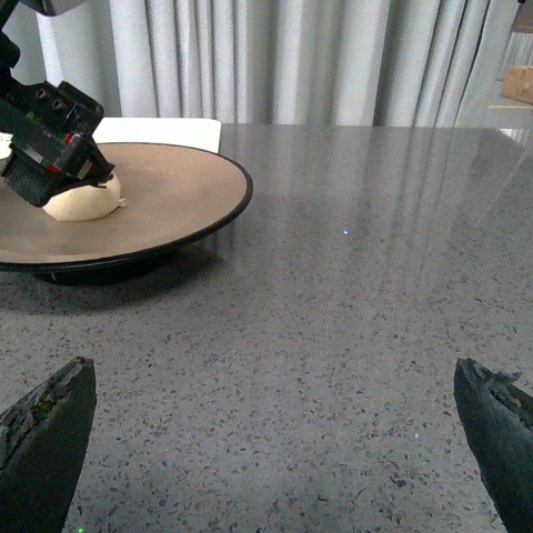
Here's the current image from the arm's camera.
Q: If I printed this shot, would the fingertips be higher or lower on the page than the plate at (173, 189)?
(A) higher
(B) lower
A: (B) lower
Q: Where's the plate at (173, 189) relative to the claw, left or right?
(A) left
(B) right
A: (A) left
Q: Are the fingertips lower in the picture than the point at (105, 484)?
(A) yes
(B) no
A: (B) no
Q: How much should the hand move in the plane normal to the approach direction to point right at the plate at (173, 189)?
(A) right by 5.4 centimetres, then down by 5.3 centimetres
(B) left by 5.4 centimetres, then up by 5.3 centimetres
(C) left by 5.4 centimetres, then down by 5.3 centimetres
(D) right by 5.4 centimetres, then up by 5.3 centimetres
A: (C) left by 5.4 centimetres, then down by 5.3 centimetres
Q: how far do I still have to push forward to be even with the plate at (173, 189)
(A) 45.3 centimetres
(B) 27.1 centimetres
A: (B) 27.1 centimetres
